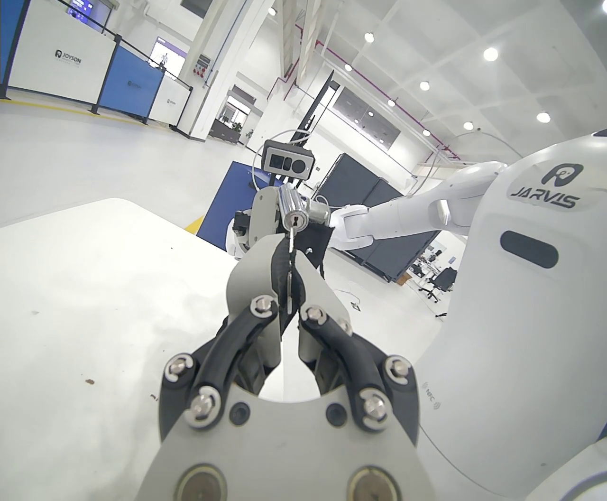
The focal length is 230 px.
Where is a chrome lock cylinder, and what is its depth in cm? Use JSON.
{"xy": [295, 208], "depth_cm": 16.6}
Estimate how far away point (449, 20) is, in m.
3.008
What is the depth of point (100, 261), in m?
0.443
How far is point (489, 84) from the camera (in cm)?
351.1
